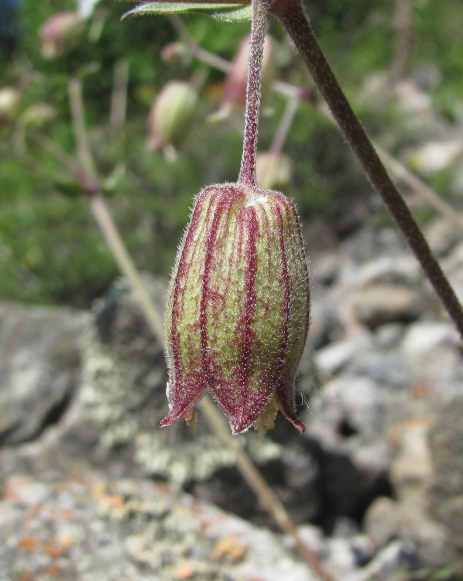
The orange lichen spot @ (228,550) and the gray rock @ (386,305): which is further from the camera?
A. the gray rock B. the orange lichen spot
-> A.
